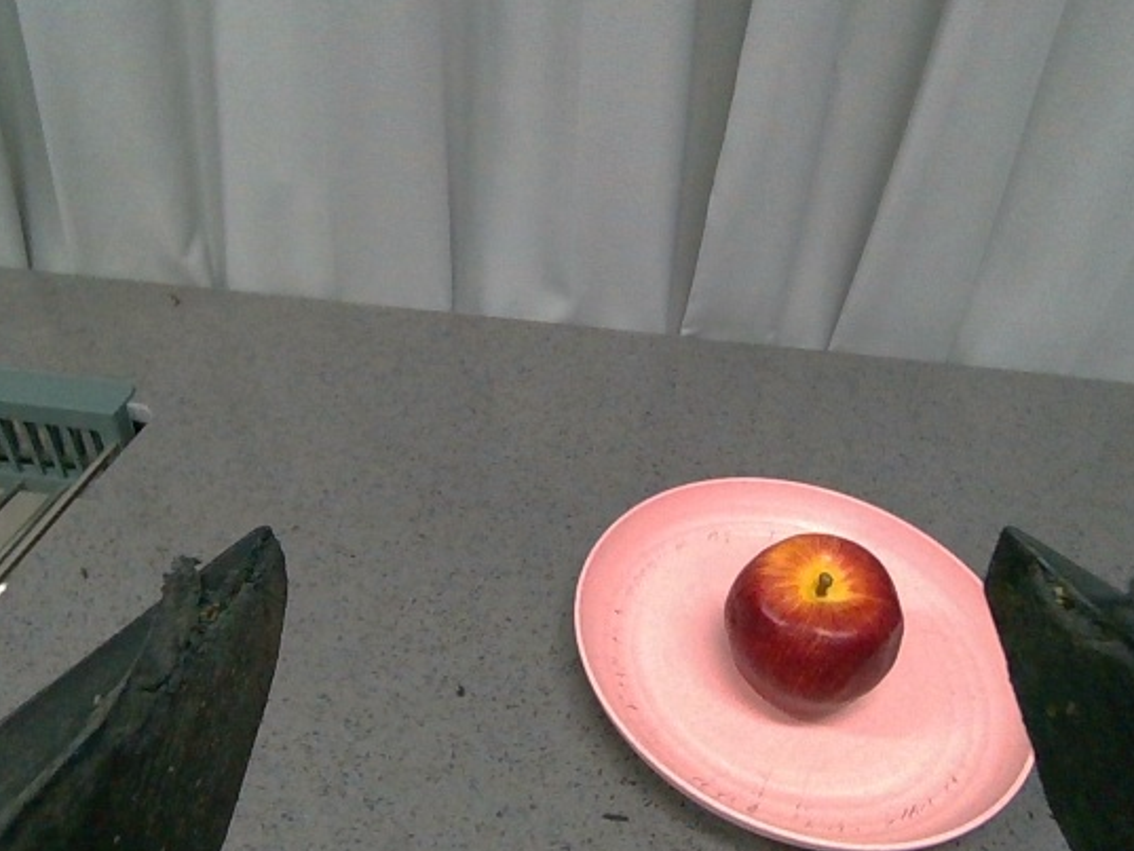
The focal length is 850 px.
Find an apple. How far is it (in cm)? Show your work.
Position in the image: (816, 621)
Edges: (737, 662), (892, 580)
Apparent span = sqrt((892 - 737)^2 + (662 - 580)^2) = 175 px
True span: about 8.1 cm
Depth = focal length * true span / apparent span = 850 * 8.1 / 175 = 39.3 cm
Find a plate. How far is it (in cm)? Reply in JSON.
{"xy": [678, 666], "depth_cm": 42.9}
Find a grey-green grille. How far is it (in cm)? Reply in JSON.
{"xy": [3, 421], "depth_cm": 61.9}
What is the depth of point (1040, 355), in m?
0.710
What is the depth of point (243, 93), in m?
0.656
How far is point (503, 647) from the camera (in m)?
0.442
